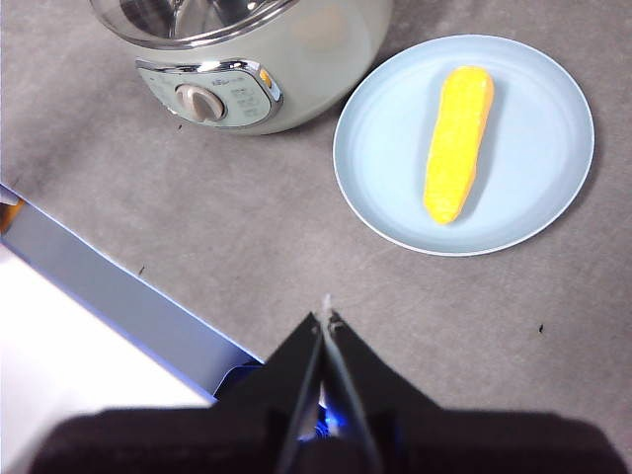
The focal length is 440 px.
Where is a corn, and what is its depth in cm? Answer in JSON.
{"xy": [468, 86], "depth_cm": 35.2}
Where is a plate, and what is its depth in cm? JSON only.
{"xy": [538, 140], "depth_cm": 36.0}
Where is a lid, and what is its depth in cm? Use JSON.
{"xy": [150, 24], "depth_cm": 39.1}
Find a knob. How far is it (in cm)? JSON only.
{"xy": [198, 101], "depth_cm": 35.6}
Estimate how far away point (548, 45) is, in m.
0.391
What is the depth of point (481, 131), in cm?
35.4
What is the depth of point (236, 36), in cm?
31.3
